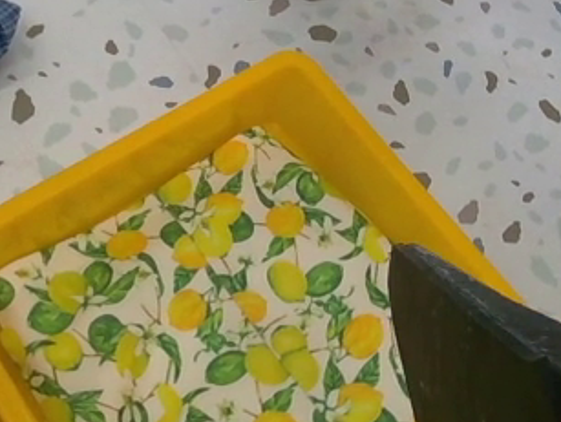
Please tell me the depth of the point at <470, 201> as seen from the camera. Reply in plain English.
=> The point at <470, 201> sits about 48.6 centimetres away.
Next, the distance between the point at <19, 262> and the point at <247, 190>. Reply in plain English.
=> Straight line: 13.6 centimetres.
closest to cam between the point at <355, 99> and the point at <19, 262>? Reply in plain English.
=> The nearer one is the point at <19, 262>.
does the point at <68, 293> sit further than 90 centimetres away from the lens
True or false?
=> False
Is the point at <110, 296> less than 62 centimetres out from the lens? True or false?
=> True
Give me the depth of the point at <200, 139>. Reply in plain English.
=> About 41.6 centimetres.
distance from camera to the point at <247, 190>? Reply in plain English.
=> About 42.4 centimetres.
